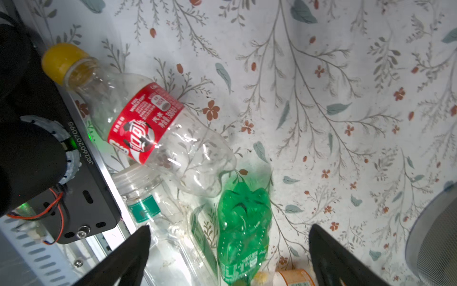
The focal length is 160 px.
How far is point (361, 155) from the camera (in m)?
0.227
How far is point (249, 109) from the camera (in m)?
0.185
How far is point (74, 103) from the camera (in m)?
0.156
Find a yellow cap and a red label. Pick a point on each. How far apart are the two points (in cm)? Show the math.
Yellow cap: pixel (64, 54), depth ~ 11.4 cm
Red label: pixel (150, 112), depth ~ 11.6 cm
Difference in the image plane ~ 7.2 cm
Depth difference = 11.6 - 11.4 = 0.2 cm
Total distance = sqrt(difference in the image plane**2 + depth difference**2) = sqrt(7.2**2 + 0.2**2) = 7.2 cm
